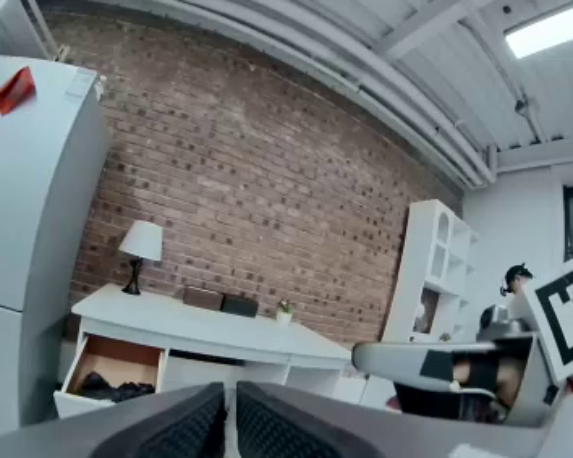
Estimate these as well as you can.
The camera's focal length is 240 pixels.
I want to know how far the spot at pixel (x=88, y=94) is from the camera. Use cm. No need to be exact. Say it as you would aloud. Answer: sixty-two centimetres
What is the distance between the spot at pixel (x=88, y=94) and the spot at pixel (x=292, y=188), measured point to point? Use cm. No need to be exact. Say it as you would aloud. Answer: one hundred twenty-six centimetres
Verify: the spot at pixel (x=306, y=285) has smaller depth from the camera than the spot at pixel (x=381, y=356). Reply YES or NO. Answer: NO
The spot at pixel (x=415, y=311) vs the spot at pixel (x=165, y=67): how much deeper into the scene is the first? Use cm. No need to be exact. Say it as you would aloud. Answer: forty-seven centimetres
Depth to the spot at pixel (x=342, y=46), please. Use cm. No need to be exact. Say it as you would aloud. Answer: one hundred forty-seven centimetres
